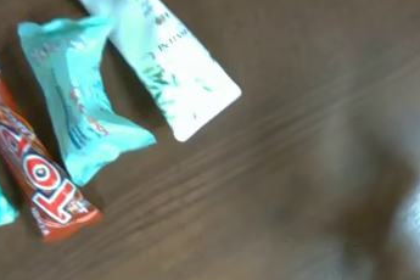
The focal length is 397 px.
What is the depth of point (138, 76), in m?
0.321
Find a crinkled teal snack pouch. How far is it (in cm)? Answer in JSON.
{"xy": [80, 95], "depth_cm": 27.8}
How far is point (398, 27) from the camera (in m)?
0.371
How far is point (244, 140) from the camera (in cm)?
36.0
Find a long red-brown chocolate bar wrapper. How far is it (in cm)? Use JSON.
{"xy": [11, 138], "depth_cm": 30.4}
